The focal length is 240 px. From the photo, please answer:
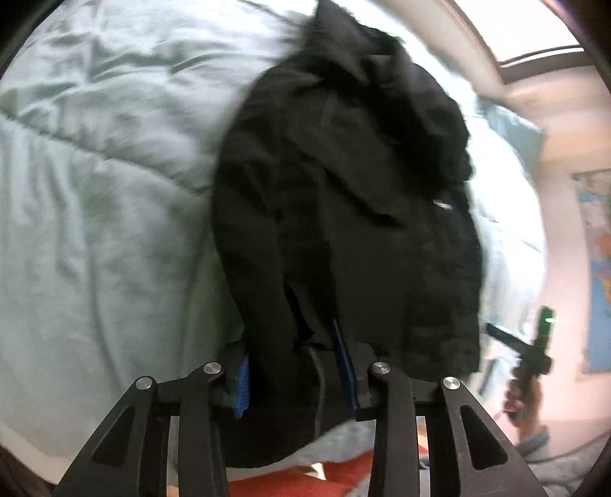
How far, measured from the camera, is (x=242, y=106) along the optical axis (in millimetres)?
160

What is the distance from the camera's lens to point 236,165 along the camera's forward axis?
13.3cm

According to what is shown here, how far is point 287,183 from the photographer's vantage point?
0.173m

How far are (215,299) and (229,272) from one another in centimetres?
3.7

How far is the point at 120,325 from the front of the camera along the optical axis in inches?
4.27

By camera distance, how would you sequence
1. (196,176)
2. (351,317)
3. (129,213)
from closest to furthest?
(129,213)
(196,176)
(351,317)

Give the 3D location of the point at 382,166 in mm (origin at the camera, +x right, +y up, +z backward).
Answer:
(96, 110, -254)

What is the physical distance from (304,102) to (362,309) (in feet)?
0.694

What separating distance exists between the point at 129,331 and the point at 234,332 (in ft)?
0.235

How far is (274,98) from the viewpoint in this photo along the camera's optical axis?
0.163 meters

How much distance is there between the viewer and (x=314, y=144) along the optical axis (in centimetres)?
19.4

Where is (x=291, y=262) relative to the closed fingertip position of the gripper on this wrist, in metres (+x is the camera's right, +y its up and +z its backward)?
(-0.006, 0.033, -0.030)

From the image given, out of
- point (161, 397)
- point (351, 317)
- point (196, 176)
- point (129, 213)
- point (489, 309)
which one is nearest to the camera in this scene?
point (161, 397)

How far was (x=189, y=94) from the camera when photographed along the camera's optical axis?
140 millimetres

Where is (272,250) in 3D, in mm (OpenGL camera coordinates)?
(-15, 5, -126)

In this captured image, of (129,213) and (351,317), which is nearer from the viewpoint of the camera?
(129,213)

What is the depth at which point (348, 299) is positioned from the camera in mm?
203

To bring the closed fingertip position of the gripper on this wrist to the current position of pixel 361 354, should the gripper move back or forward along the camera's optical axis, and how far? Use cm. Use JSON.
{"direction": "back", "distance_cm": 4.4}

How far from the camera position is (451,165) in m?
0.294

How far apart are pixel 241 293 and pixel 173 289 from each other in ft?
0.168

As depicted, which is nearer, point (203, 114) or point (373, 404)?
point (373, 404)

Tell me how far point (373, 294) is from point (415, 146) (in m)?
0.220

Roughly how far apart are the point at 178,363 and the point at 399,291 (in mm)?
228

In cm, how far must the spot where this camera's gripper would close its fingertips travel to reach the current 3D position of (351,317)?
8.7

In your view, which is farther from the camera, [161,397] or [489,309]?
[489,309]

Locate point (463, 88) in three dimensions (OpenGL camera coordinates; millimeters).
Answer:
(638, 673, -573)

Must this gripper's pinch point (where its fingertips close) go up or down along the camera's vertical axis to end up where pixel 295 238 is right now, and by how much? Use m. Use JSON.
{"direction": "up", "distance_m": 0.050}
